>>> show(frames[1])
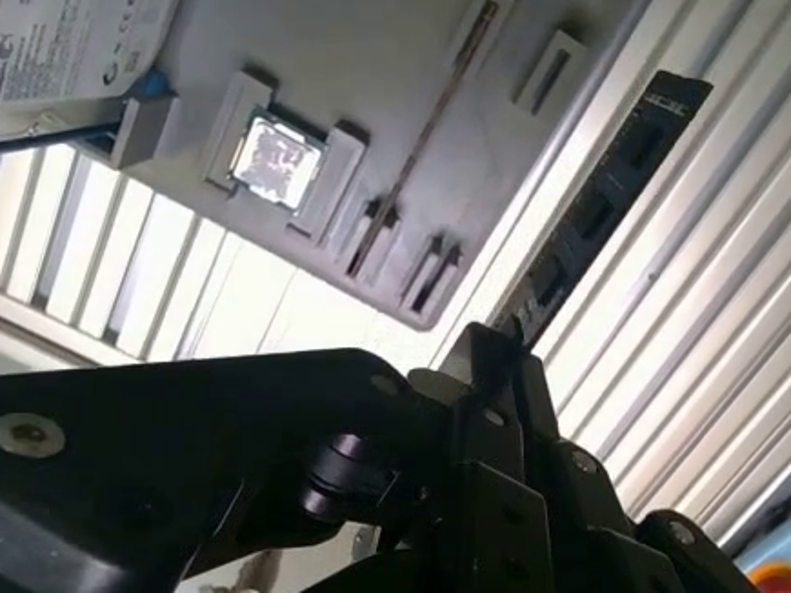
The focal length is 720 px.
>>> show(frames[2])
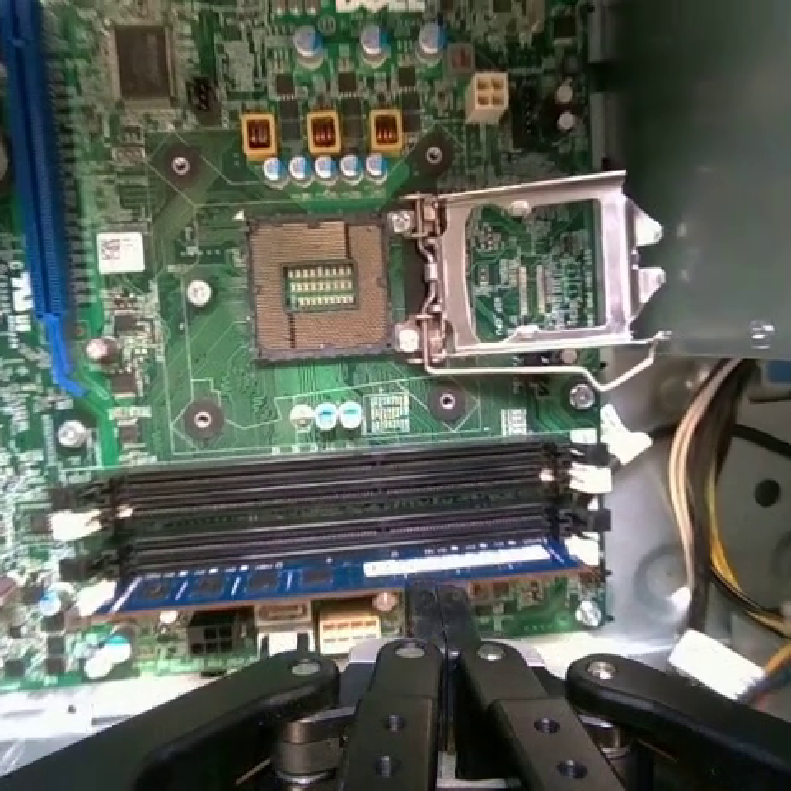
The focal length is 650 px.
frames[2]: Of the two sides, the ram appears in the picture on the left.
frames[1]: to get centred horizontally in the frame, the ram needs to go left.
